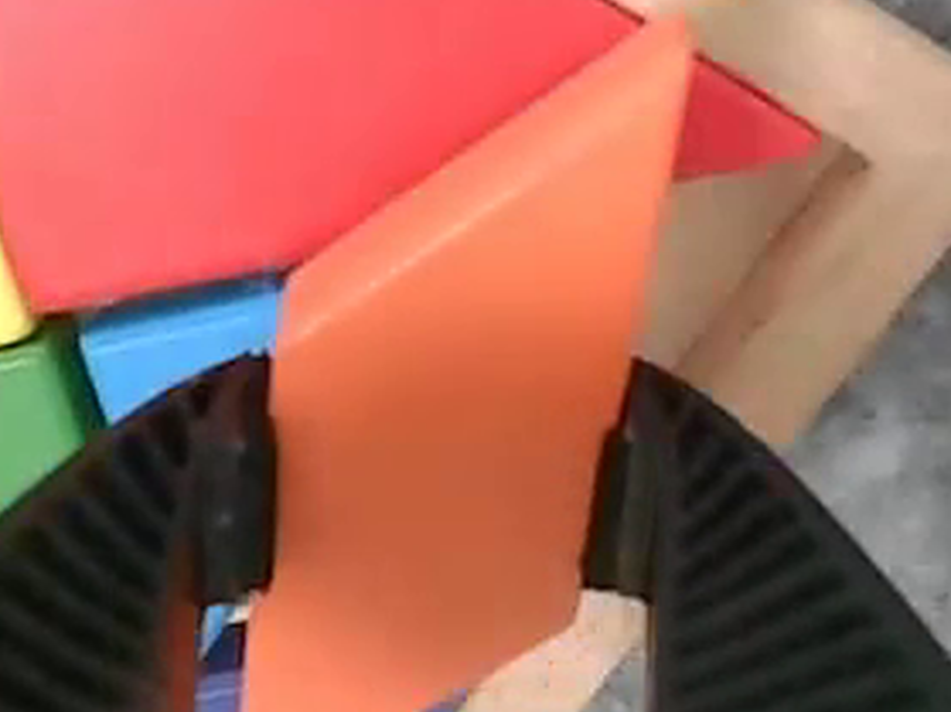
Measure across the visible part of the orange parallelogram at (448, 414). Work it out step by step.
Real size: about 2.6 cm
Edges: (272, 375), (598, 449)
Size in pixels = sqrt((598 - 272)^2 + (449 - 375)^2) = 334 px
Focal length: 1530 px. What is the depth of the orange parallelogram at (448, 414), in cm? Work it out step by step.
Distance from the camera = focal length * real size / size in pixels = 1530 * 2.6 / 334 = 11.9 cm
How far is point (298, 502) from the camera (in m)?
0.121
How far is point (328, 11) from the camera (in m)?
0.123
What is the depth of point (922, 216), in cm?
12.7
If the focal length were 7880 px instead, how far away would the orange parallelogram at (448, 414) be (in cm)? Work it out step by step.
Distance from the camera = focal length * real size / size in pixels = 7880 * 2.6 / 334 = 61.3 cm
